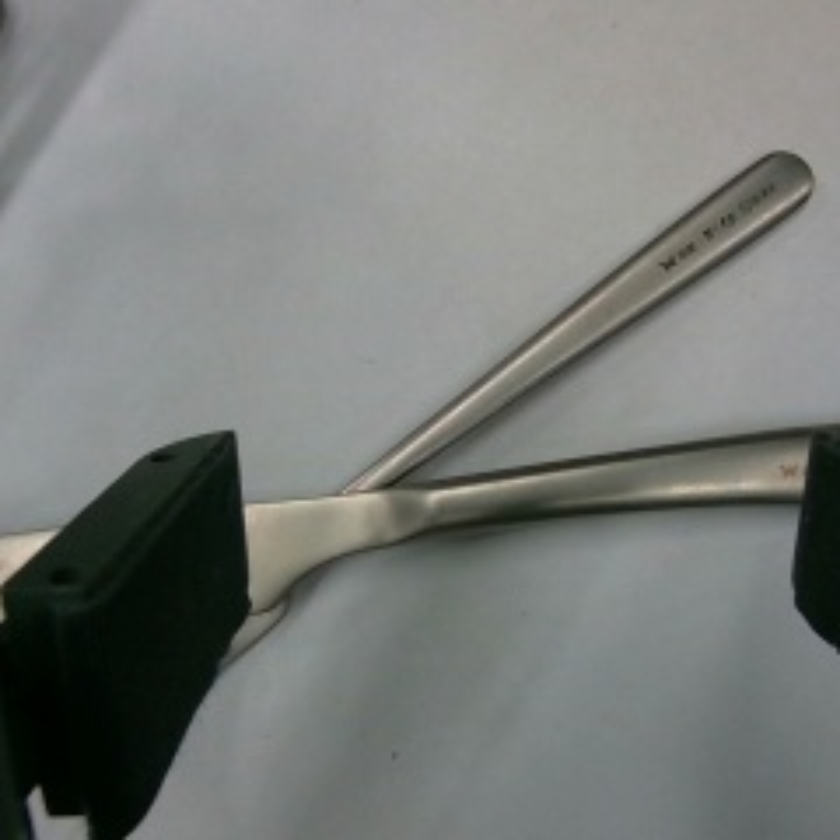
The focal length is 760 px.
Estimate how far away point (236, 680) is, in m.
0.15
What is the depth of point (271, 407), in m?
0.15
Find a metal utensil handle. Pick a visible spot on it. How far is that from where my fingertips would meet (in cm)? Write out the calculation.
Where the fingertips would meet: pixel (530, 464), depth: about 11.2 cm
Metal utensil handle: pixel (768, 190), depth: about 15.5 cm
Forward = object depth - fingertip depth = 15.5 - 11.2 = 4.3 cm
Right of the fingertips: about 5.3 cm
Down from the fingertips: about -5.4 cm
Distance = sqrt(forward^2 + right^2 + down^2) = sqrt(4.3^2 + 5.3^2 + (-5.4)^2) = 8.7 cm
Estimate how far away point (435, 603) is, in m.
0.15
